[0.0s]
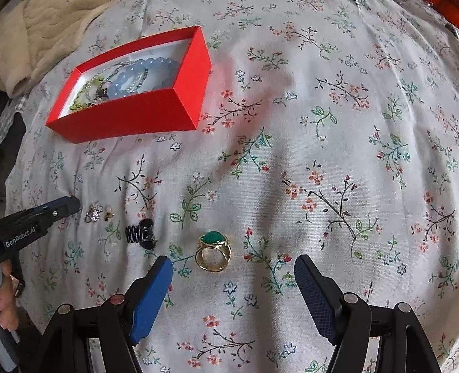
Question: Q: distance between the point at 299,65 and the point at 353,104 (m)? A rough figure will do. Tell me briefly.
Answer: Just about 0.07 metres.

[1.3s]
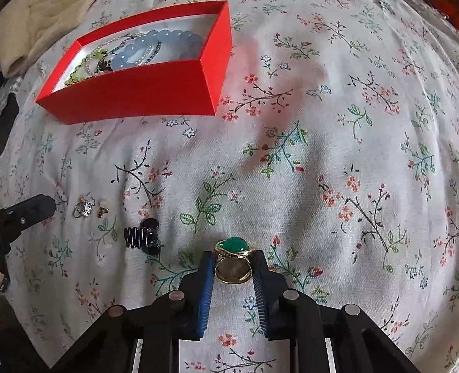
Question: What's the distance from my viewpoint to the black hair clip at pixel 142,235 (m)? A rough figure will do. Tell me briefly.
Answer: Close to 0.12 metres.

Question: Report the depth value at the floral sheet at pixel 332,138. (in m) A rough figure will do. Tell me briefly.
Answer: The camera is 0.12 metres from the floral sheet at pixel 332,138.

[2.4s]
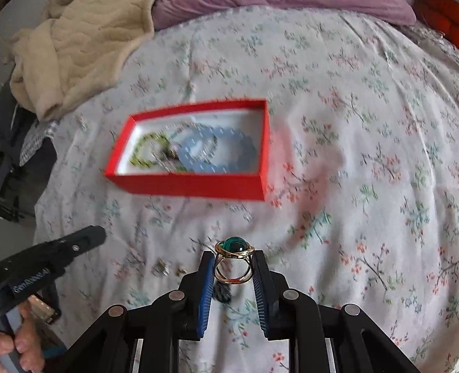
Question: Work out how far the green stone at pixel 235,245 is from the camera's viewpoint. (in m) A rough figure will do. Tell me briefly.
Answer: The camera is 0.11 metres from the green stone at pixel 235,245.

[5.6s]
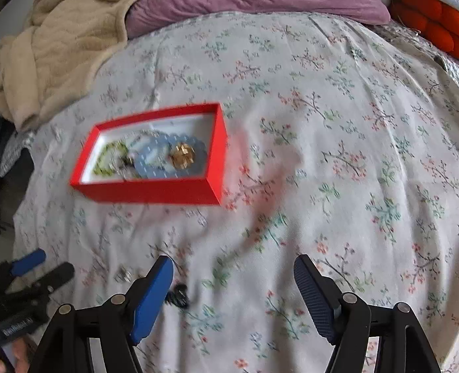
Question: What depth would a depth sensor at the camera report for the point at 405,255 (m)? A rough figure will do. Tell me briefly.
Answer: About 0.14 metres.

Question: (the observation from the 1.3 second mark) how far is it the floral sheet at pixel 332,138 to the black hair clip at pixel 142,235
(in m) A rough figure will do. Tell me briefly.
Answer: About 0.14 metres, straight-line.

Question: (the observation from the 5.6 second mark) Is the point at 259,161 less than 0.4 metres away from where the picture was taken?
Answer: Yes

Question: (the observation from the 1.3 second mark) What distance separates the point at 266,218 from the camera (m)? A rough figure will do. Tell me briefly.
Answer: That's 0.12 metres.

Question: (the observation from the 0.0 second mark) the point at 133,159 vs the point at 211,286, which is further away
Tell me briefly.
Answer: The point at 133,159 sits farther back.

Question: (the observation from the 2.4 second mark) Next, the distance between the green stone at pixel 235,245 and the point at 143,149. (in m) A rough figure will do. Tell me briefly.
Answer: About 0.18 metres, straight-line.

